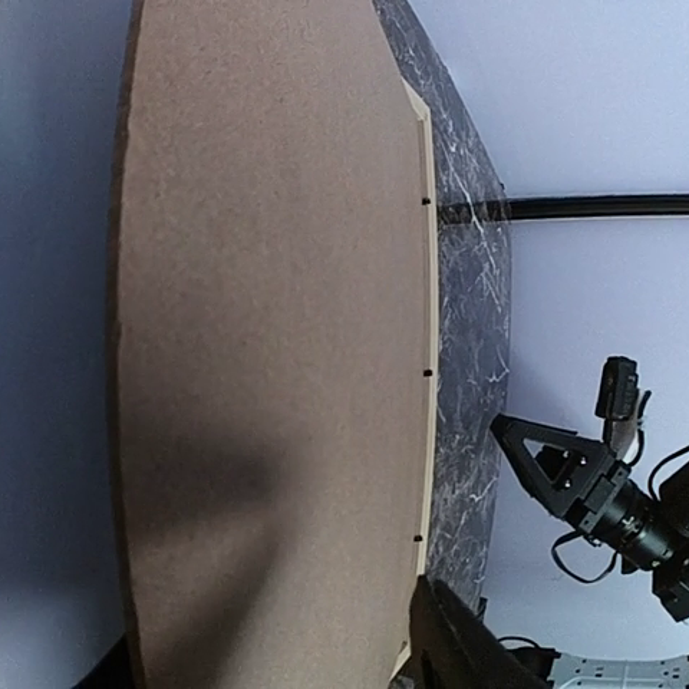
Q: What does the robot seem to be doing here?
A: Handling a large flat brown panel
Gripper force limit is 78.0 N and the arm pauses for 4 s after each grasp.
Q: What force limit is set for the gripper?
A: The gripper force limit is 78.0 N.
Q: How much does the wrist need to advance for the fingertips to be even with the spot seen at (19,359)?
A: 50 mm.
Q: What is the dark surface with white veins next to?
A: A pale strip with small black marks
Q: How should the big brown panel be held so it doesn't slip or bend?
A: Grip its edge firmly and keep it level
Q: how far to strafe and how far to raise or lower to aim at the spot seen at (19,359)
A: 81 mm left, 33 mm up.
